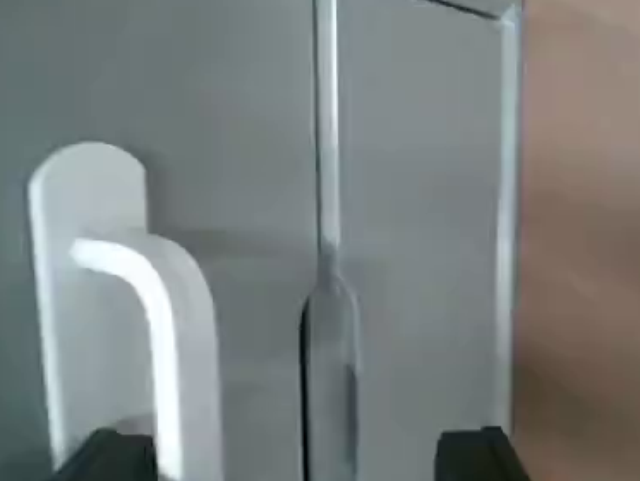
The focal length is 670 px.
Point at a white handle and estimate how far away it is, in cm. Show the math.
Pixel: (124, 368)
Endpoints: (48, 400), (219, 385)
Size in the image = sqrt((219 - 48)^2 + (400 - 385)^2) = 172 px
True size: about 3.9 cm
Distance = focal length * true size / size in the image = 670 * 3.9 / 172 = 15.2 cm
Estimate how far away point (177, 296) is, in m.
0.14
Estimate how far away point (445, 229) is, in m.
0.30
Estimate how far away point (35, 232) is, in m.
0.14
